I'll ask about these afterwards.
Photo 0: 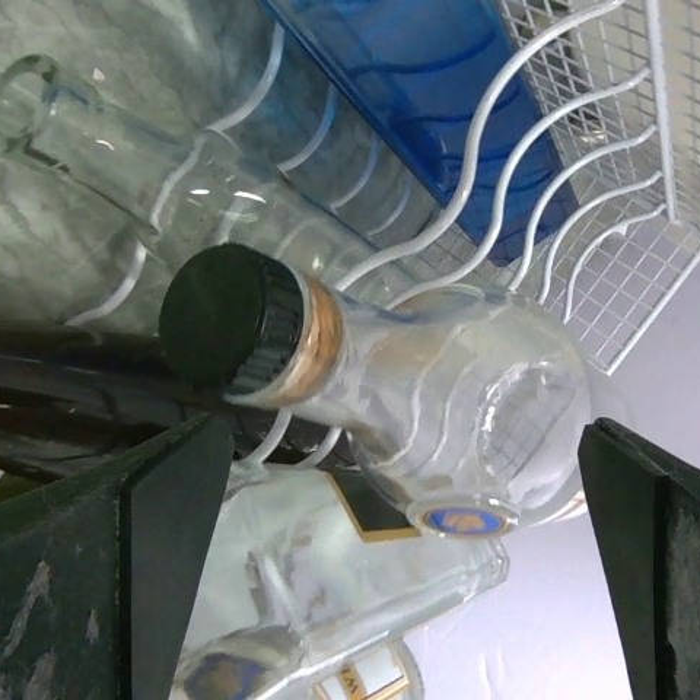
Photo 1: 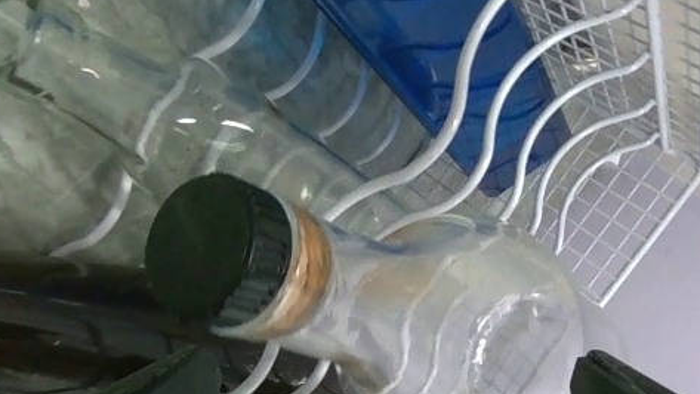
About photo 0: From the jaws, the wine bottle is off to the left as seen in the photo.
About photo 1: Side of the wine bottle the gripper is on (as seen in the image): right
